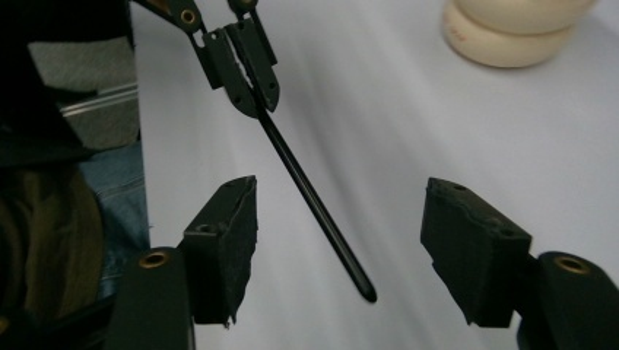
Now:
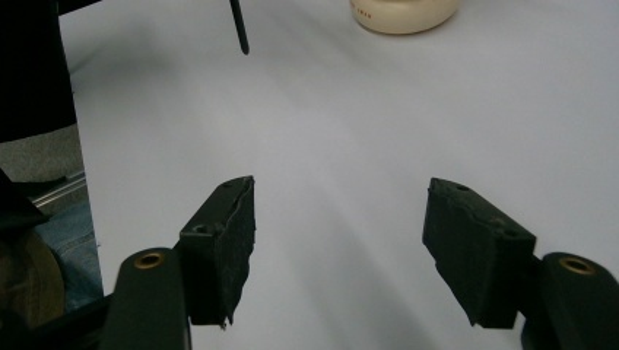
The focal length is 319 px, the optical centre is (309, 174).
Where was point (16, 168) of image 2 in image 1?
[51, 71]
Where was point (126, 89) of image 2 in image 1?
[188, 53]
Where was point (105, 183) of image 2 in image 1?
[161, 159]
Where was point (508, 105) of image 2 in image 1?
[586, 184]
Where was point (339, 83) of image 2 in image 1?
[412, 108]
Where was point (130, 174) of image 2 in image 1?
[186, 156]
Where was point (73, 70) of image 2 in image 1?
[135, 15]
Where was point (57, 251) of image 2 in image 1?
[98, 195]
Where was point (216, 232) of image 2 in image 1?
on the gripper
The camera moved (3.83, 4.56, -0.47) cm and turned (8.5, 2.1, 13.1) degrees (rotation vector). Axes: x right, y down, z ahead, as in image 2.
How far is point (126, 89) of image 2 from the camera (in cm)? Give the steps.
Match in image 1: (188, 53)
Lens distortion: small
Without the rotation = (188, 53) rotated by (-8.5, -2.1, -13.1) degrees = (161, 133)
Shift in y = 133 - 89 = 44 px
Pixels from centre = 133 - 174 = -41 px
Depth = (focal length × move down - pixels from centre × move ahead) / shift = (319 × 4.56 - (-41) × (-0.47)) / 44 = (1454.64 - 19.27) / 44 = 1435.37 / 44 = 32.6 cm
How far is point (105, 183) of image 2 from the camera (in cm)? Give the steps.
Match in image 1: (161, 159)
Lens distortion: small
Without the rotation = (161, 159) rotated by (-8.5, -2.1, -13.1) degrees = (151, 243)
Shift in y = 243 - 183 = 60 px
Pixels from centre = 243 - 174 = 69 px
Depth = (focal length × move down - pixels from centre × move ahead) / shift = (319 × 4.56 - 69 × (-0.47)) / 60 = (1454.64 - (-32.43)) / 60 = 1487.07 / 60 = 24.8 cm
